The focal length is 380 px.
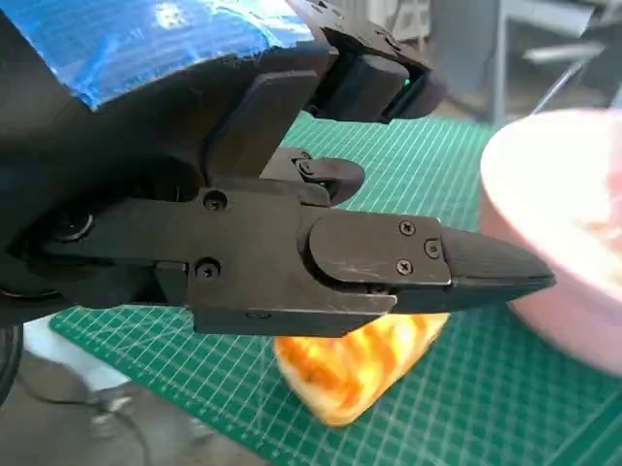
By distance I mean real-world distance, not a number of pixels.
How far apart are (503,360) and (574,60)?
3.114ft

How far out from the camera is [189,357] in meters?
0.242

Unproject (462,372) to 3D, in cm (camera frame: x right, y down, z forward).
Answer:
(9.1, 8.2, 22.7)

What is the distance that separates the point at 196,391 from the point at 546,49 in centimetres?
100.4

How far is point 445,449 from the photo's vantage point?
0.646 ft

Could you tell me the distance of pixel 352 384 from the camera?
0.611ft

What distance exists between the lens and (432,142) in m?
0.425

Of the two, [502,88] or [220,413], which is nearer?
[220,413]

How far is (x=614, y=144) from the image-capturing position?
25.6 centimetres

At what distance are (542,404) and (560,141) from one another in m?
0.170

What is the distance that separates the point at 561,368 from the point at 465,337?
5.6cm

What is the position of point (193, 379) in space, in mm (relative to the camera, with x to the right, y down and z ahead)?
(-71, 88, 232)

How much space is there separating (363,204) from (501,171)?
138 millimetres

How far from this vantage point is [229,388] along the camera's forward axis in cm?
22.6

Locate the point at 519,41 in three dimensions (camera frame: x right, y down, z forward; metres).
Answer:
(0.479, -0.444, 0.861)

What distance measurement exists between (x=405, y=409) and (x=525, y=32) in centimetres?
94.8

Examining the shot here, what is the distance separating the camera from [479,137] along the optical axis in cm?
42.9

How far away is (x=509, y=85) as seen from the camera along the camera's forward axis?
3.038 feet

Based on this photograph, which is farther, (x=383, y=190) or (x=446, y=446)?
(x=383, y=190)

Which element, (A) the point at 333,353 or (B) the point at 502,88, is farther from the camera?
(B) the point at 502,88

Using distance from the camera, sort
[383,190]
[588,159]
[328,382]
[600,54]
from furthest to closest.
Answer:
[600,54], [383,190], [588,159], [328,382]

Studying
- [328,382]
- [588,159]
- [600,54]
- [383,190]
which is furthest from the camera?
[600,54]

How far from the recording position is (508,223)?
182mm
